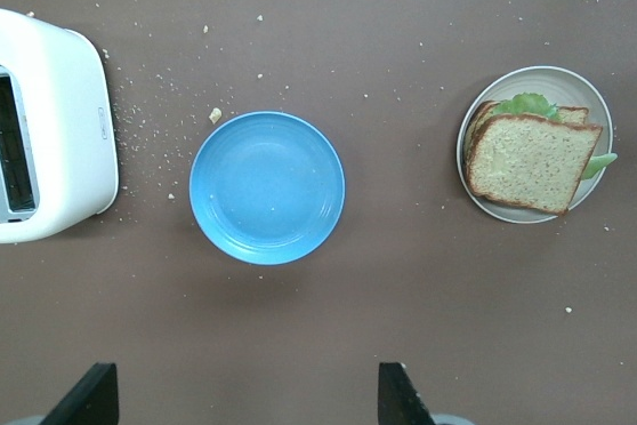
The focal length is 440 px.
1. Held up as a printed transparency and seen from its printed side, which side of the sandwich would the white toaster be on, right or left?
left
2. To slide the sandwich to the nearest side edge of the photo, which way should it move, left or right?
right
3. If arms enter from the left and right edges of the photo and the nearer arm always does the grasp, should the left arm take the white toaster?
yes
